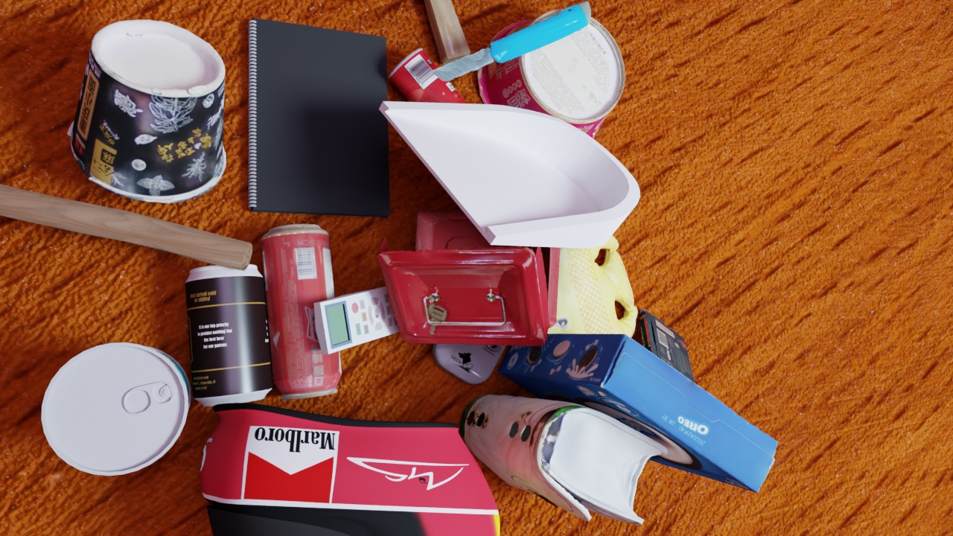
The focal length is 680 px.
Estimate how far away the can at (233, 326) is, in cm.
65.5
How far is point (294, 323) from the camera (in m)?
0.652
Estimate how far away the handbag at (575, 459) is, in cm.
69.6
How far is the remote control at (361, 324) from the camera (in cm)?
69.8
